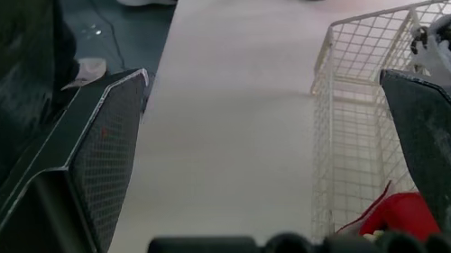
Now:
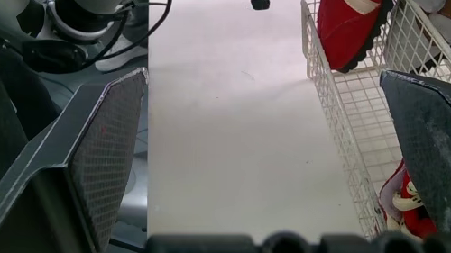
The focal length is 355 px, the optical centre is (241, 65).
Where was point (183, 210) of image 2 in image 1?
[163, 176]
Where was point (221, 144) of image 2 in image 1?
[214, 129]
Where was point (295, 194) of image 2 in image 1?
[264, 195]
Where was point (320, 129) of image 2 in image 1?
[306, 146]
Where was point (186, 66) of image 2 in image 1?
[204, 45]
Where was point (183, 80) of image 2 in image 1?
[198, 58]
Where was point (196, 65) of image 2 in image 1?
[213, 47]
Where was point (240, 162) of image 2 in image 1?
[226, 151]
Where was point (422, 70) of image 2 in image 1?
hidden
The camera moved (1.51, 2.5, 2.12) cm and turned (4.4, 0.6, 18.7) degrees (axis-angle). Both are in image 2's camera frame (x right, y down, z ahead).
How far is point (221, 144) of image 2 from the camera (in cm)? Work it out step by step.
Same point in image 1: (214, 129)
Lens distortion: small
Without the rotation = (214, 129) rotated by (-4.4, -0.6, -18.7) degrees = (237, 163)
Parallax in y = 163 - 144 = 19 px
Pixels from centre = 163 - 65 = 98 px
Depth = (focal length * move down - pixels from centre * move ahead) / parallax = (355 * 2.5 - 98 * 2.12) / 19 = (887.5 - 207.76) / 19 = 679.74 / 19 = 35.8 cm
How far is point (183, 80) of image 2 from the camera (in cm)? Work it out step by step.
Same point in image 1: (198, 58)
Lens distortion: small
Without the rotation = (198, 58) rotated by (-4.4, -0.6, -18.7) degrees = (199, 100)
Parallax in y = 100 - 80 = 20 px
Pixels from centre = 100 - 65 = 35 px
Depth = (focal length * move down - pixels from centre * move ahead) / parallax = (355 * 2.5 - 35 * 2.12) / 20 = (887.5 - 74.2) / 20 = 813.3 / 20 = 40.7 cm
